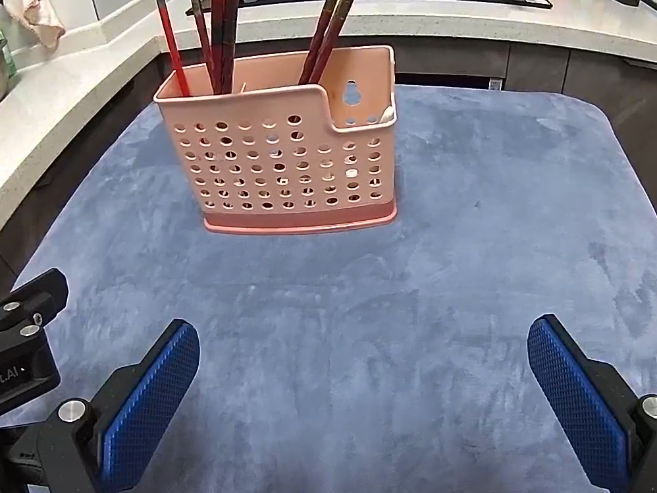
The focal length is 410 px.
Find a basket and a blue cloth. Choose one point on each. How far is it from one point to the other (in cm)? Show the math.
Basket: pixel (272, 157), depth ≈ 30.8 cm
Blue cloth: pixel (363, 452), depth ≈ 23.0 cm
Offset across the image ≈ 20.9 cm
Depth offset = 30.8 − 23.0 = 7.8 cm
Distance = √(offset across the image² + depth offset²) = √(20.9² + 7.8²) = 22.3 cm
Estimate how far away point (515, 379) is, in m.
0.26
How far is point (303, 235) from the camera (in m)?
0.36
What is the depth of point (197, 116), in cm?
28.1
